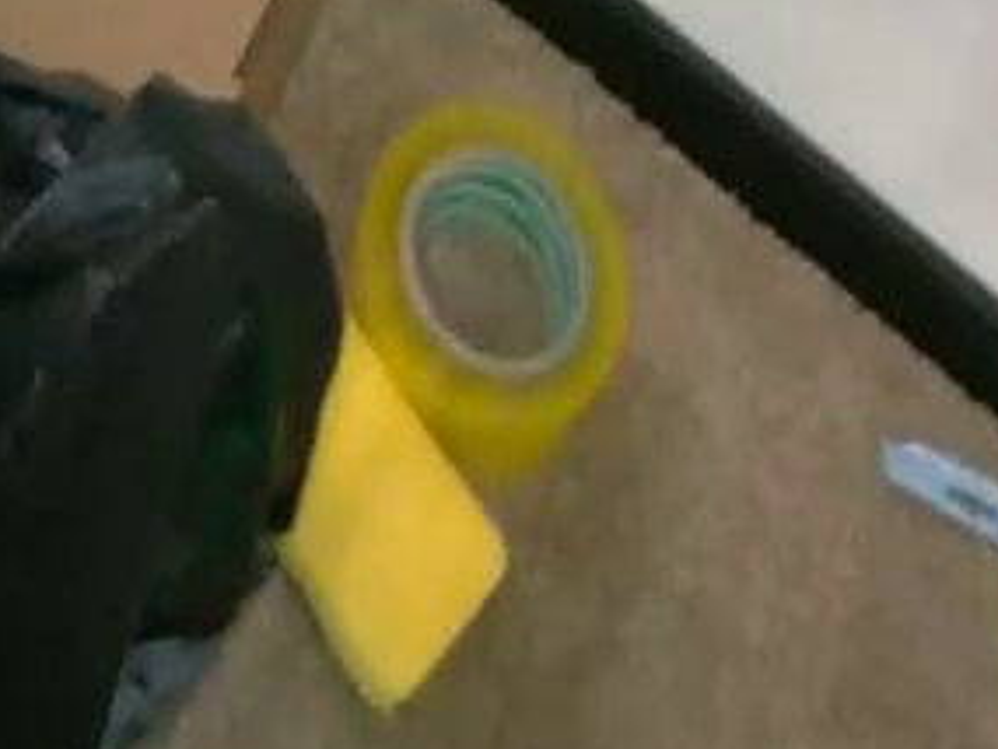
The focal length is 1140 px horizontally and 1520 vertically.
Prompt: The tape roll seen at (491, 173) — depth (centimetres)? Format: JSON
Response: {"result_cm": 51.8}

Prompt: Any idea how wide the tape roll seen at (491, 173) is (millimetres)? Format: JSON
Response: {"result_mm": 118}

